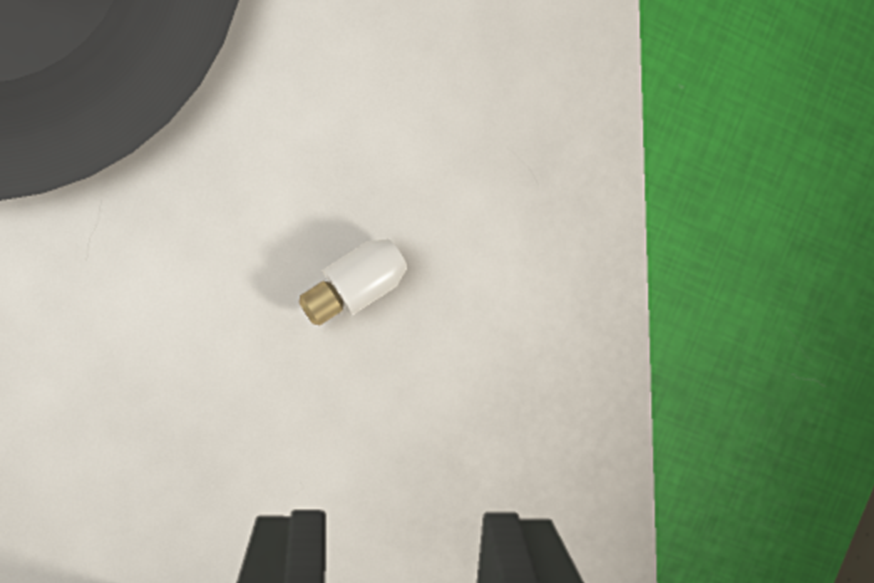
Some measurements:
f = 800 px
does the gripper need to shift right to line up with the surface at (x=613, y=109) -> yep
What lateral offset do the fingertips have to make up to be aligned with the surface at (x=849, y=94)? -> right by 20.3 centimeters
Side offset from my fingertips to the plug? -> left by 0.4 centimeters
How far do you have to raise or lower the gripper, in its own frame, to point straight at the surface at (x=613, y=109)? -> up by 2.9 centimeters
